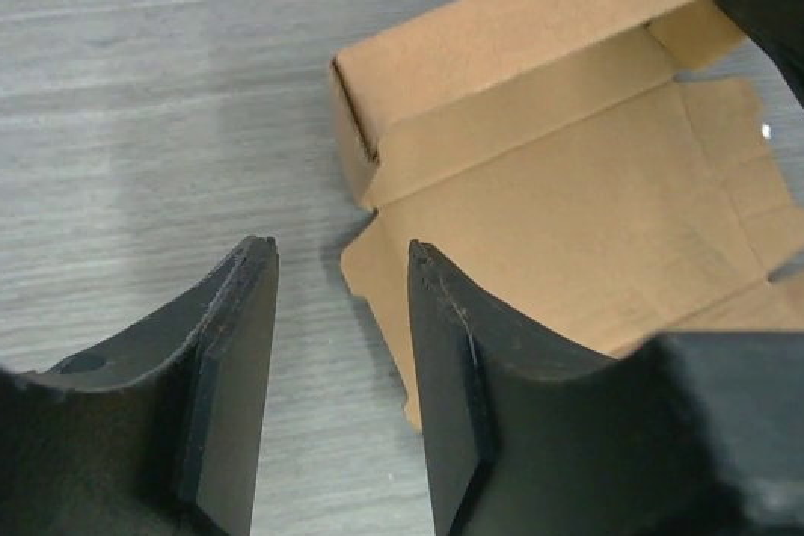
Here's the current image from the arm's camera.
the cardboard seen at x=519, y=129 approach depth from the gripper tips (cm): 7.2
lateral move to align with the cardboard seen at x=519, y=129 (cm): right 6.4
